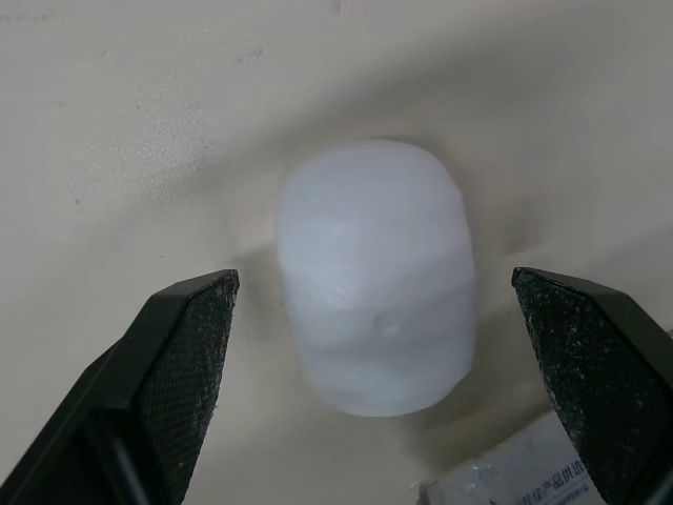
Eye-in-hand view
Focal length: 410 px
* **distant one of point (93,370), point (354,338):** point (354,338)
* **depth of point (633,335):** 6.5 cm
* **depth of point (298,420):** 10.7 cm
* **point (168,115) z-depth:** 10.1 cm
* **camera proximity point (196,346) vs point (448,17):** point (196,346)
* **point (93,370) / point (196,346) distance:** 1.8 cm
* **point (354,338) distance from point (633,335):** 4.9 cm
